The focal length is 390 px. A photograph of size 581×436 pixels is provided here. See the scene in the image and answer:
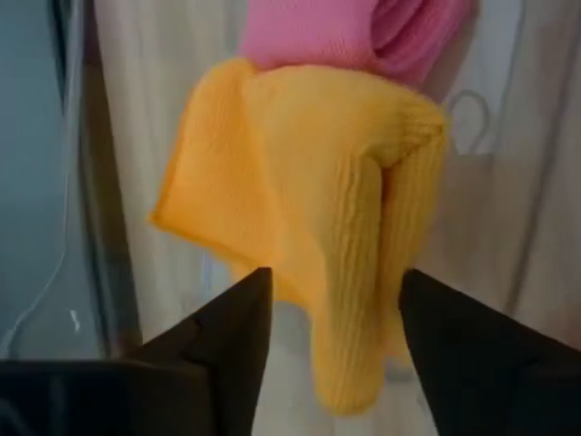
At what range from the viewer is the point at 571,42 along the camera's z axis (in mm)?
146

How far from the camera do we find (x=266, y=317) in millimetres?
95

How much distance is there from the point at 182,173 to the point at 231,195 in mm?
25

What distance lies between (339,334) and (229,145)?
8.2 centimetres

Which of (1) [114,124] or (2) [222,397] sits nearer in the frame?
(2) [222,397]

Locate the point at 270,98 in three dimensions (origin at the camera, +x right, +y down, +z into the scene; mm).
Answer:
(-7, -40, 132)

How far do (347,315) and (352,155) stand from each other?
48 mm

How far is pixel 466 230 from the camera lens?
0.546 feet

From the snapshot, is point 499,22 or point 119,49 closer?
point 499,22

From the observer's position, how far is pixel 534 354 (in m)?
0.06

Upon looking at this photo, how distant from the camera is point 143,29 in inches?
9.25

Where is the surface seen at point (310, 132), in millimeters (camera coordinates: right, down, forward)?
(6, -25, 116)

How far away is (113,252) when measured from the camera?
257 millimetres

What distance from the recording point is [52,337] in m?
0.28

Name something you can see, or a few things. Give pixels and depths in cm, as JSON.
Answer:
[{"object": "folded orange towel", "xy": [318, 170], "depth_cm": 11.4}]

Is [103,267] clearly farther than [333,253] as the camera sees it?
Yes

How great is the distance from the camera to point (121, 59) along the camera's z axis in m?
0.24

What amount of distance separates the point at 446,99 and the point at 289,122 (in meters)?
0.08
